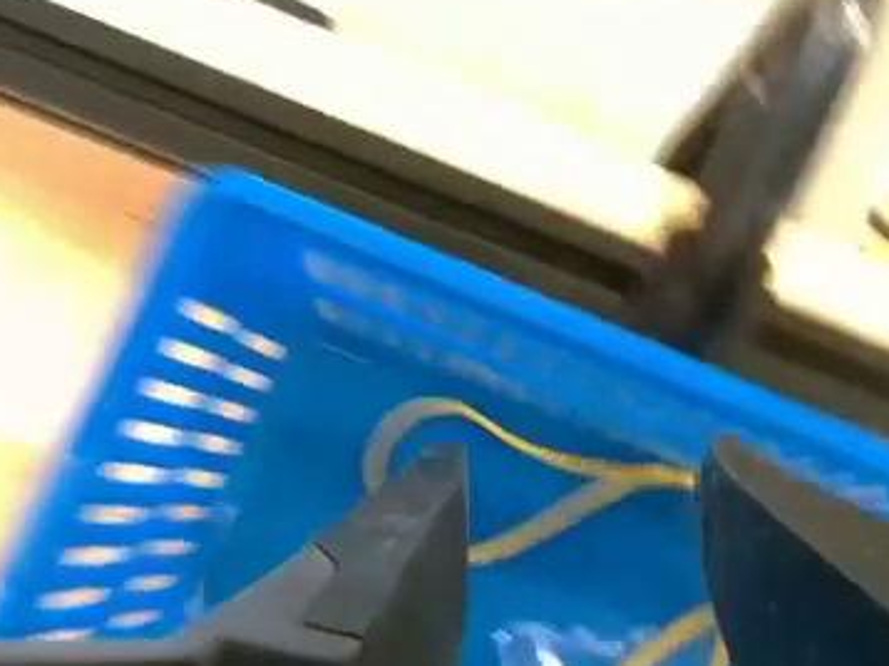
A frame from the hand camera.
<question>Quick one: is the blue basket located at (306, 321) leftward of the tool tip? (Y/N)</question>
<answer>Y</answer>
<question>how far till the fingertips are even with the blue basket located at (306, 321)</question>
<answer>6.2cm</answer>
